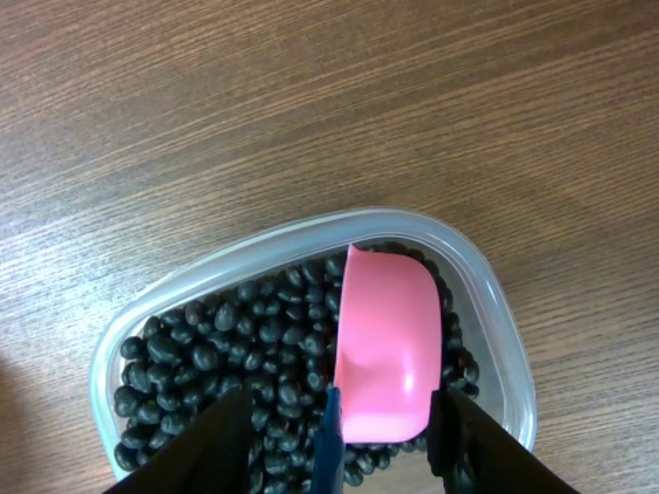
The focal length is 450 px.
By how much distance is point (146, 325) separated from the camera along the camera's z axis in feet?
0.561

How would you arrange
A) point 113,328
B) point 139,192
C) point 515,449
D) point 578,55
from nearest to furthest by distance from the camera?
point 515,449
point 113,328
point 578,55
point 139,192

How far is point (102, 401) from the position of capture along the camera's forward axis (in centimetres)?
17.3

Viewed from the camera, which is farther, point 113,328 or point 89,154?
point 89,154

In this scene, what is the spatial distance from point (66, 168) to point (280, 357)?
0.548 ft

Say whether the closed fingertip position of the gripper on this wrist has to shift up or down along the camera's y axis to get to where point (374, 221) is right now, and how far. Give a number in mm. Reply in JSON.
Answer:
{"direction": "up", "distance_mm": 43}

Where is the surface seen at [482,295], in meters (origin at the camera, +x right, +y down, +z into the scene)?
(0.053, 0.017, 0.152)

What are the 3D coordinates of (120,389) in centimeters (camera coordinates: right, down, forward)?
(-8.0, 5.4, 17.2)

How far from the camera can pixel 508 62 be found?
0.700ft

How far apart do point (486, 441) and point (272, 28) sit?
0.726 ft

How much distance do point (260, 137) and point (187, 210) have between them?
0.181 feet

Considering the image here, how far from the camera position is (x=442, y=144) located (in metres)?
0.220

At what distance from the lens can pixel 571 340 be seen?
218 millimetres

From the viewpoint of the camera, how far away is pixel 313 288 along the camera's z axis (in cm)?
18.3

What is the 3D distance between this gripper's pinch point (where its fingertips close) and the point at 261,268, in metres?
0.081

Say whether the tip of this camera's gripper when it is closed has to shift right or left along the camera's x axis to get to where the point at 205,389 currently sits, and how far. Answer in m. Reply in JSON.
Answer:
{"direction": "left", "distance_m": 0.052}

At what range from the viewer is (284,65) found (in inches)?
9.01

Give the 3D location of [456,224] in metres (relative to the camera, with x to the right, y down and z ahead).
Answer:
(0.064, -0.011, 0.222)

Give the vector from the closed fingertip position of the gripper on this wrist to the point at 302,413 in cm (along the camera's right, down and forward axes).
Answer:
(-1.4, 3.4, 8.7)

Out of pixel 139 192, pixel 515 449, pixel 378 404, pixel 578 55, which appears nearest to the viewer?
pixel 515 449

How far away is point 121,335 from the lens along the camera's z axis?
6.69 inches

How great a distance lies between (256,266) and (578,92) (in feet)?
0.575

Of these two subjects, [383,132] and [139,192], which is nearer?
[383,132]

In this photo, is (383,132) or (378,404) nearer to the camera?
(378,404)

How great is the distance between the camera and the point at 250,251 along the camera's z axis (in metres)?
0.162

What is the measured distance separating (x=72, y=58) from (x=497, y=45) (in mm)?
224
